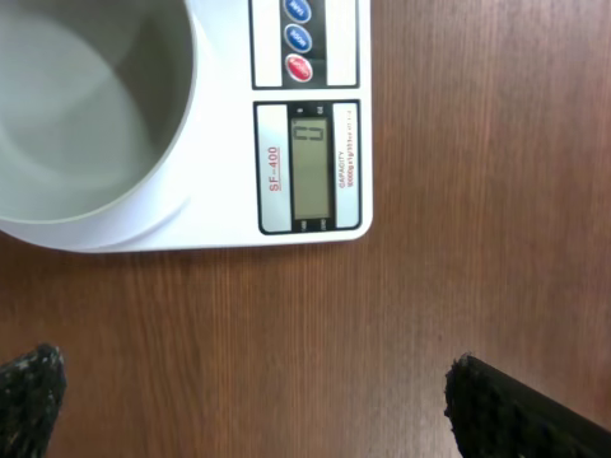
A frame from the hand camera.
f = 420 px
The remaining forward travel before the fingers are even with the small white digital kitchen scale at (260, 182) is 13 cm.
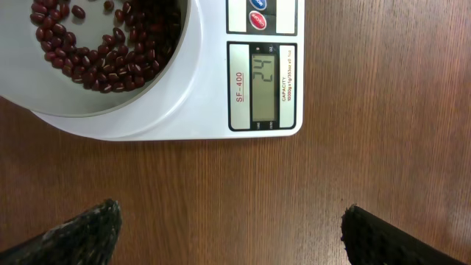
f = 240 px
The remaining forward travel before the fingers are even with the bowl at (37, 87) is 6 cm.
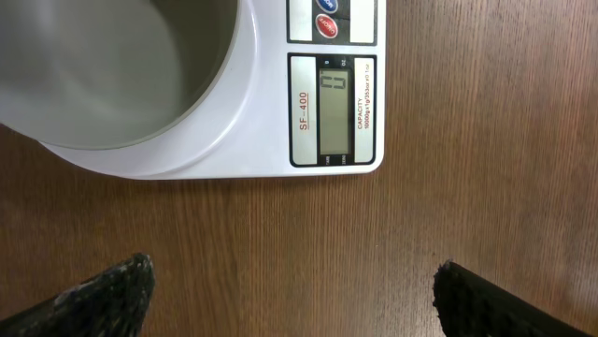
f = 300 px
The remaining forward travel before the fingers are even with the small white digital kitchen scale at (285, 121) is 11 cm.
